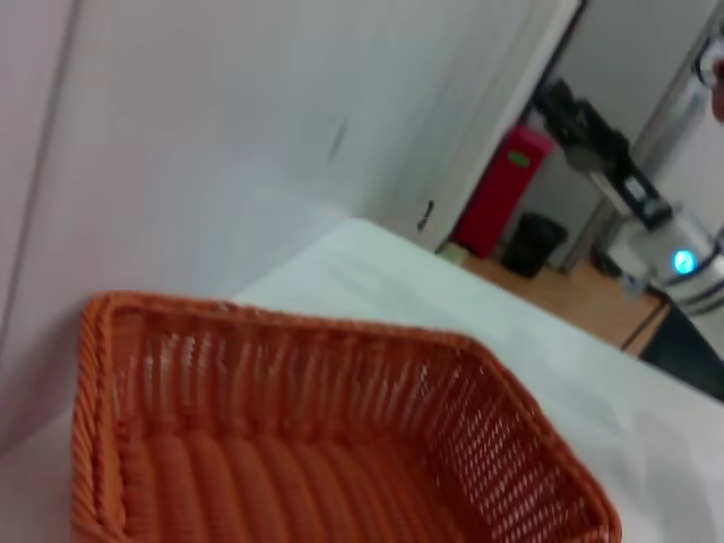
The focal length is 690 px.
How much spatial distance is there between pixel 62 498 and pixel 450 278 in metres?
0.60

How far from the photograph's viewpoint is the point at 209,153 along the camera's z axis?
0.45m

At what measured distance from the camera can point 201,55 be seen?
1.257 feet

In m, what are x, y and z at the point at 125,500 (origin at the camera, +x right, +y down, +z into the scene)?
(-0.138, 0.136, 0.417)

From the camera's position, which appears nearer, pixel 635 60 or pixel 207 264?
pixel 207 264

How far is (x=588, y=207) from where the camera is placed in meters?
3.32

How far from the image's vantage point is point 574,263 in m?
3.42

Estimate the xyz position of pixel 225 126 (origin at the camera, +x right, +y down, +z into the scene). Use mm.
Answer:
(-83, -96, 446)

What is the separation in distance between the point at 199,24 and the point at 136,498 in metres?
0.28

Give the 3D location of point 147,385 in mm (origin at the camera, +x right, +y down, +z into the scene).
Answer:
(-143, 77, 480)

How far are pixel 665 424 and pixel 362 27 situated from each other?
1.811 feet

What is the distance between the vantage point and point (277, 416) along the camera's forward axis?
528 mm

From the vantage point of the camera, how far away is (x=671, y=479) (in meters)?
0.69

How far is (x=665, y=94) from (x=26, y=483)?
3162 mm

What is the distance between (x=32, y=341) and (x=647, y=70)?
3167 mm

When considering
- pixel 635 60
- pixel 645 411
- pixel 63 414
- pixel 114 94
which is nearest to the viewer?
pixel 114 94

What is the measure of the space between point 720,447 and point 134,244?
27.44 inches

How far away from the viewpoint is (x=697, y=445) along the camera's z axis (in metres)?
0.78

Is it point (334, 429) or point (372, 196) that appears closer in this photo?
point (334, 429)

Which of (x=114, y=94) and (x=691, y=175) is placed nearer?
(x=114, y=94)

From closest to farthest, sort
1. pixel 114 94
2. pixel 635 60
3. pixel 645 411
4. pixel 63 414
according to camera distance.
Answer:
1. pixel 114 94
2. pixel 63 414
3. pixel 645 411
4. pixel 635 60

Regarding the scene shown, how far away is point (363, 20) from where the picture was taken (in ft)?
1.88

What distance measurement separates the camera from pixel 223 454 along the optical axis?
1.583 feet
